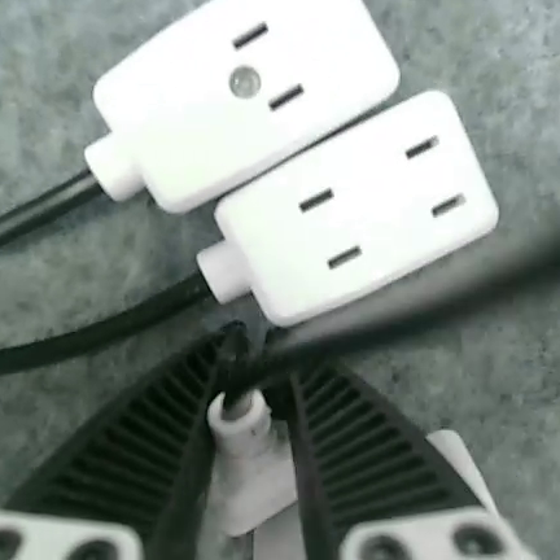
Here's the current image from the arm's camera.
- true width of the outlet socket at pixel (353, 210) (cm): 2.9
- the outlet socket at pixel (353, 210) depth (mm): 106
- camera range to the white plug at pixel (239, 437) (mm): 106
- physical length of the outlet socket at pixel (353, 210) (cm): 4.6
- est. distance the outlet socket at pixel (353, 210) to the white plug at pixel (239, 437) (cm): 4.6
